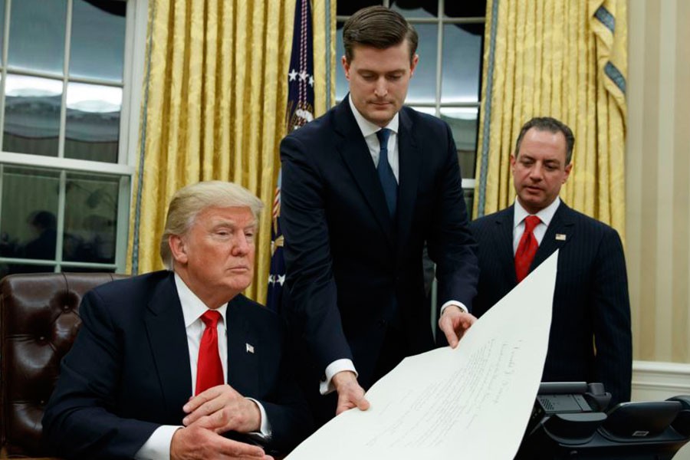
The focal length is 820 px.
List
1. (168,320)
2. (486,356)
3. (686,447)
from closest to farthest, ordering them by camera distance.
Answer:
(486,356) < (168,320) < (686,447)

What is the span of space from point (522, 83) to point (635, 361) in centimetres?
155

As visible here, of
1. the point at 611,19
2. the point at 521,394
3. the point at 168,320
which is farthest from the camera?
the point at 611,19

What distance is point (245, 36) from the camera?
4.21 metres

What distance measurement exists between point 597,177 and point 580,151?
16cm

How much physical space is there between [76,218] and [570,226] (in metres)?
2.59

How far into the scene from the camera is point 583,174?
165 inches

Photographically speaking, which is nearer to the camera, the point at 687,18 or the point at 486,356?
the point at 486,356

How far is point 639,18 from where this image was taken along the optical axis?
4332 mm

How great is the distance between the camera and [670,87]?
4.29m

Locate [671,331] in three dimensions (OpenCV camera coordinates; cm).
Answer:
(168, 52, 422)

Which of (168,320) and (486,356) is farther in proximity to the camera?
(168,320)

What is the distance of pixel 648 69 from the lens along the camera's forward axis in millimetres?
4312

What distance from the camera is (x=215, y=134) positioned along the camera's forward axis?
419 centimetres

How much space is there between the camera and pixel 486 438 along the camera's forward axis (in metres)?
1.15

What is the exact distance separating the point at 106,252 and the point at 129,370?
258 centimetres

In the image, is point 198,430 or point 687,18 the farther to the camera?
point 687,18

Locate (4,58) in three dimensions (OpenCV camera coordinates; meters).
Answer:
(-1.73, -0.87, 4.17)

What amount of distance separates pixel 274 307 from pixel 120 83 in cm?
151

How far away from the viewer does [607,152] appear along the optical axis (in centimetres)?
419

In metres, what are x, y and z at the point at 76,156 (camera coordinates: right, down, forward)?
(-1.40, -0.38, 4.28)

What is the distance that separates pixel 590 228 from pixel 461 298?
1.04 m

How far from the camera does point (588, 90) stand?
4.24 m
